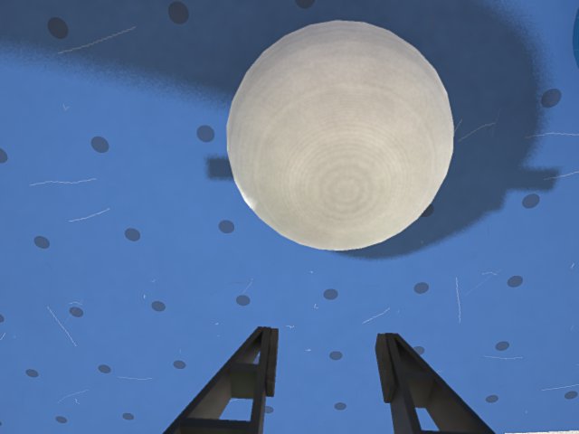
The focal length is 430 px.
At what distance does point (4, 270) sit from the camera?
0.204 m

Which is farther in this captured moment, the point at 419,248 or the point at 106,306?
the point at 106,306

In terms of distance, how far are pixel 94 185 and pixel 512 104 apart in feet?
0.548

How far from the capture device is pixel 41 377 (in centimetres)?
24.3

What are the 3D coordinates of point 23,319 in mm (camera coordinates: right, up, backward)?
(-137, -53, -220)

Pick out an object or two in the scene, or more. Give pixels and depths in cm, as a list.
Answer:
- ball [340,135]: 9.8 cm

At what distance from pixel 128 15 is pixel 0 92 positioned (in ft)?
0.195

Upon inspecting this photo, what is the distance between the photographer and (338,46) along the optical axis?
10.3 centimetres

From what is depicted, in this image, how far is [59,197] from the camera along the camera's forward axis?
0.598ft

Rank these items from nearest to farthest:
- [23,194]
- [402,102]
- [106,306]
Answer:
[402,102] < [23,194] < [106,306]

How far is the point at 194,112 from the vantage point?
0.162 meters

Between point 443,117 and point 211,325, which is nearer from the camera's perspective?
point 443,117

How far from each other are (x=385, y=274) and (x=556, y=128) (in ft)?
0.296

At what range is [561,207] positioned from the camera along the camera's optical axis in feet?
0.585

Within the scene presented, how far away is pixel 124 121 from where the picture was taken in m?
0.164

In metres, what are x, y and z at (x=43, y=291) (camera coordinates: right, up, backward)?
(-0.120, -0.037, -0.210)

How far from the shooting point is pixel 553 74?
0.496ft
